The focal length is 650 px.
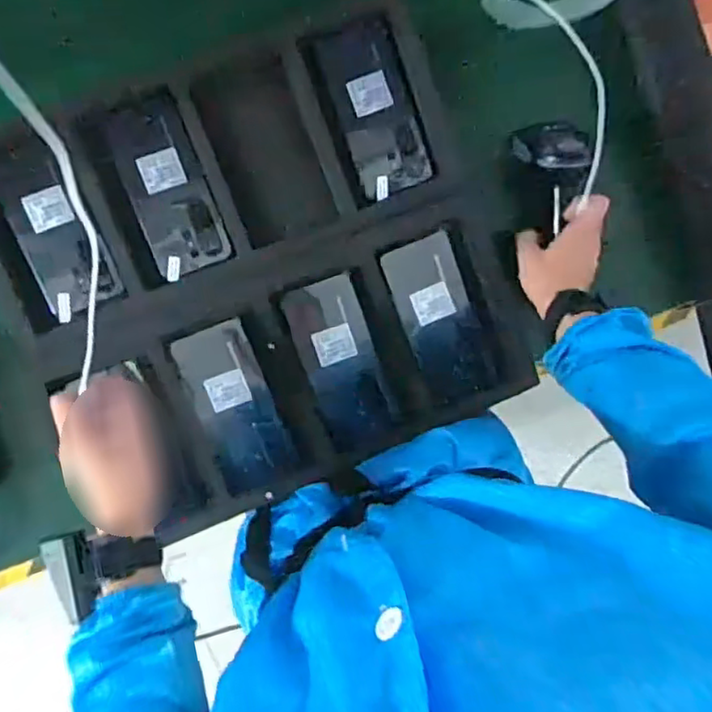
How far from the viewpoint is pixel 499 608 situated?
356mm

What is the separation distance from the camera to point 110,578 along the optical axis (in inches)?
18.83

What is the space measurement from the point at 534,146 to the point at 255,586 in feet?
1.739

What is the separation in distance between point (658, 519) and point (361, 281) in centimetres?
39.6

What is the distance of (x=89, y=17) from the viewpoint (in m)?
0.610

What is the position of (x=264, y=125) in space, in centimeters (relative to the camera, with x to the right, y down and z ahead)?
(-9.4, -23.9, 67.2)

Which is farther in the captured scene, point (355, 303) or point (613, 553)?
point (355, 303)

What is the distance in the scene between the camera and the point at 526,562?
382 millimetres

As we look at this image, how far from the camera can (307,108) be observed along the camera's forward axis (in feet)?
2.207

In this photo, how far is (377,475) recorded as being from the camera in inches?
24.44

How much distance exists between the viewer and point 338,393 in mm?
685

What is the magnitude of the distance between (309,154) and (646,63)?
1.246 feet

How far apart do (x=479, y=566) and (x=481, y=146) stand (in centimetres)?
46.2

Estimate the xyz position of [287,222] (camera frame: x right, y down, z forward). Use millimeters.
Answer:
(-72, -141, 683)

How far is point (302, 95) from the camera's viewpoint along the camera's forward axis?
67.0cm

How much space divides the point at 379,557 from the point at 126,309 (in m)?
0.380

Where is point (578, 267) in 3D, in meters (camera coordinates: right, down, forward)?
(0.230, -0.091, 0.676)

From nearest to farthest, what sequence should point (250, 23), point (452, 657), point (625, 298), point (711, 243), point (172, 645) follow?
point (452, 657), point (172, 645), point (250, 23), point (711, 243), point (625, 298)

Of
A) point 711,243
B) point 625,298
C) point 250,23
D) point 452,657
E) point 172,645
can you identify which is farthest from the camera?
point 625,298

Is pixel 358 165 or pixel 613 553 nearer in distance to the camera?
pixel 613 553

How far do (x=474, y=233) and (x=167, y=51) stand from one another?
0.359 meters

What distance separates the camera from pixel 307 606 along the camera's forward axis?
1.454 feet
